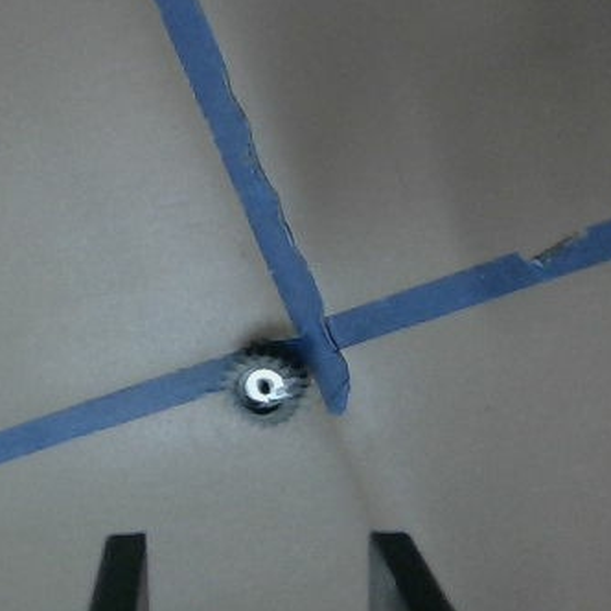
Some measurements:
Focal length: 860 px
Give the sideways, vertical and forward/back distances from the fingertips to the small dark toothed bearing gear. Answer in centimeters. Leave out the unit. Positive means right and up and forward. +0.9, +2.2, +7.8
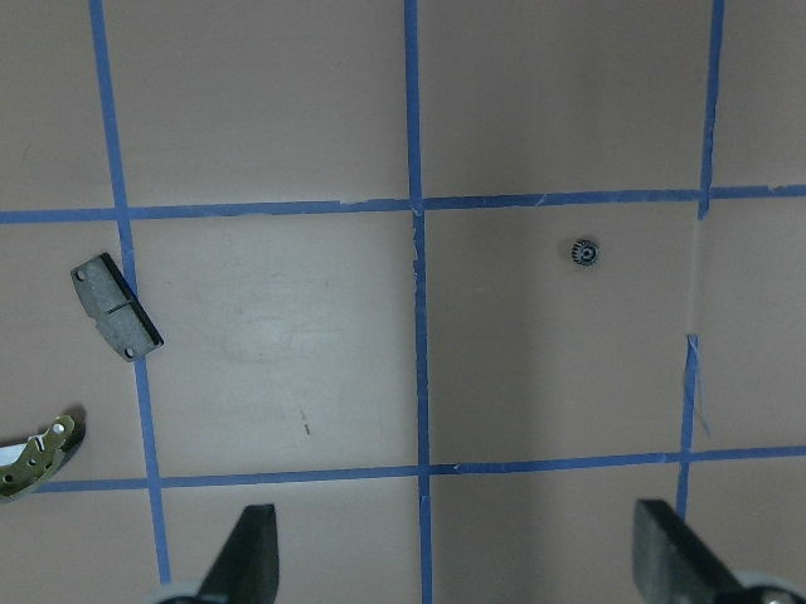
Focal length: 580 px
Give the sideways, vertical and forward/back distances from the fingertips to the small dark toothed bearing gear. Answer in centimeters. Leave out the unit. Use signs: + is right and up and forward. +13.7, +6.4, +34.4
